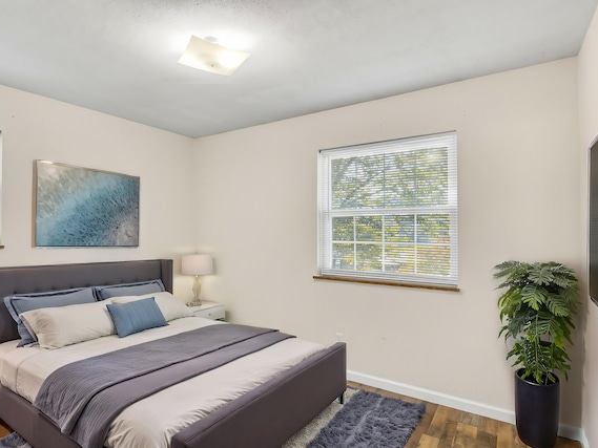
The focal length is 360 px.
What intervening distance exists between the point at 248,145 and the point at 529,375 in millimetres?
3392

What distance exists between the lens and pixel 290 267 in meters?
3.93

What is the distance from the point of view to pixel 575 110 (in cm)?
260

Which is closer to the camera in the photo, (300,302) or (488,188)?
(488,188)

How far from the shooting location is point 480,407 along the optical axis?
2.89 m

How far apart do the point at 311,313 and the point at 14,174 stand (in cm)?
301

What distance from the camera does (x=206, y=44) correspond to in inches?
86.9

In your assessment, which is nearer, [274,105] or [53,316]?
[53,316]

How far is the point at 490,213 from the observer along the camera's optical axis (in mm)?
2891

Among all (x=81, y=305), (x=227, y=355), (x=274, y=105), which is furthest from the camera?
(x=274, y=105)

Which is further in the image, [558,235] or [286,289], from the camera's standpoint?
[286,289]

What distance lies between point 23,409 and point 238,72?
2780mm

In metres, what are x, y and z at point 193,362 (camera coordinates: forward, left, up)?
(2.36, 0.69, -0.91)

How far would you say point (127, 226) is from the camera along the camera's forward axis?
155 inches

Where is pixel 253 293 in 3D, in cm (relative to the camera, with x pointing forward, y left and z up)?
(419, 53, -80)

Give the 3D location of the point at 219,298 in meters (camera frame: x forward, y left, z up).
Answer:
(4.47, 0.99, -0.92)

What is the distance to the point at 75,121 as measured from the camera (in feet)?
11.4

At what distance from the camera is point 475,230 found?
2949 millimetres

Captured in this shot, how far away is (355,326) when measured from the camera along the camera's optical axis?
138 inches

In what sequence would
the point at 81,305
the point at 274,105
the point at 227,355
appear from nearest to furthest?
1. the point at 227,355
2. the point at 81,305
3. the point at 274,105

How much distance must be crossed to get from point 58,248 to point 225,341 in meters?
1.92

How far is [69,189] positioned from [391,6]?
10.4 ft

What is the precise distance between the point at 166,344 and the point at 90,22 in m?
2.20
